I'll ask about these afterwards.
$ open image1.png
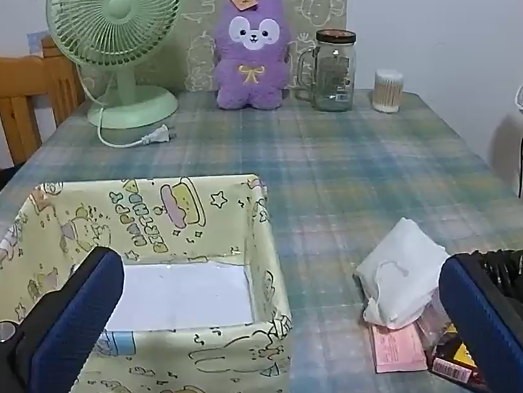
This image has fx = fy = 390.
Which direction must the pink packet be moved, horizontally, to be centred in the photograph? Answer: left
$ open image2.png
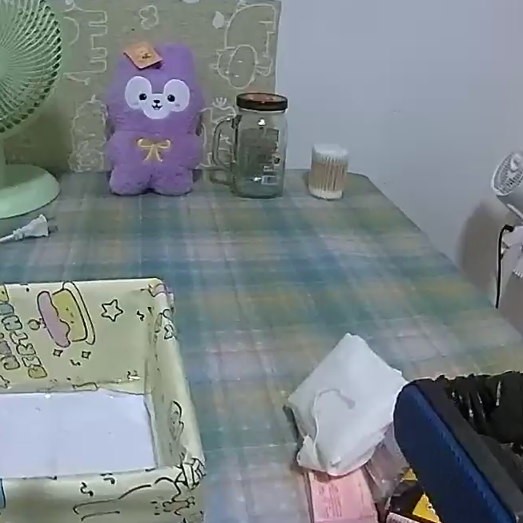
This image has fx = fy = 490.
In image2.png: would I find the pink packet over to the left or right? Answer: right
